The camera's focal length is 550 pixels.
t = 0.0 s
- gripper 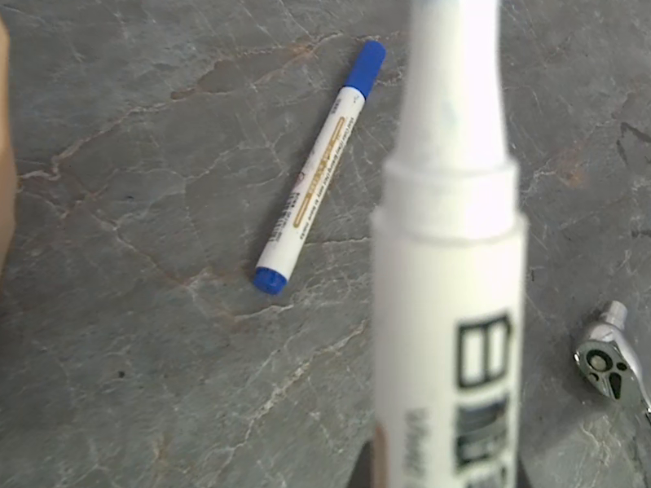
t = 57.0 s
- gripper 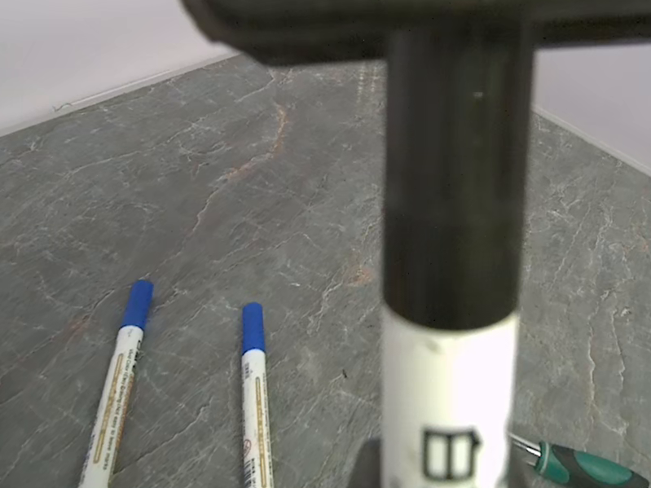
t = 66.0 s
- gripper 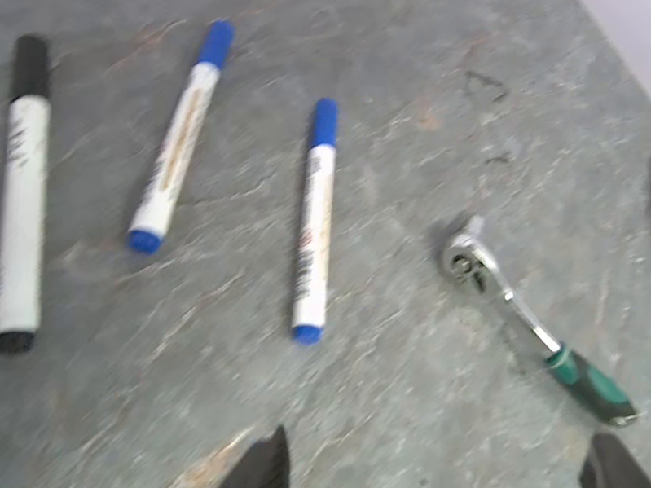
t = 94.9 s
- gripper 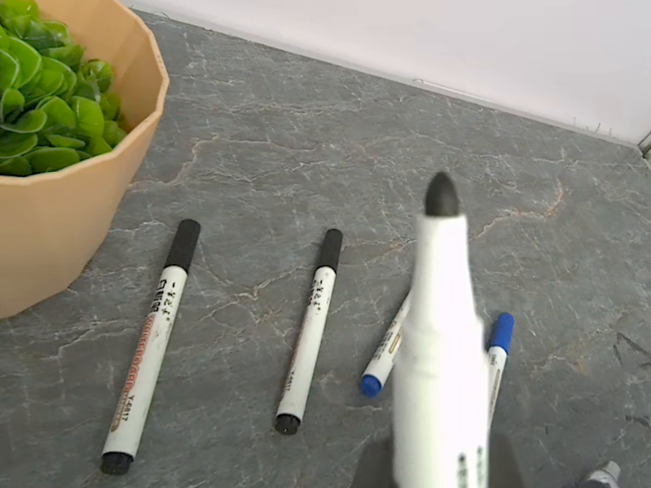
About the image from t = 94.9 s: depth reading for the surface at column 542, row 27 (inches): 23
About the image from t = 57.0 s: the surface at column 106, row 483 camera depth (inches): 12
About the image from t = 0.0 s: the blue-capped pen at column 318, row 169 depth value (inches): 10
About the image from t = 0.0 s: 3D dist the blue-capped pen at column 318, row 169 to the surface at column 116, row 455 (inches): 5
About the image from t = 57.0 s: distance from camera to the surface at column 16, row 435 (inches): 13
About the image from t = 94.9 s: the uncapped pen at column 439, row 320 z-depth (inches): 3
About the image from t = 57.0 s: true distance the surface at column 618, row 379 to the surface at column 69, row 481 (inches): 13
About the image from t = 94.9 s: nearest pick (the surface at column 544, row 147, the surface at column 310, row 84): surface at column 310, row 84
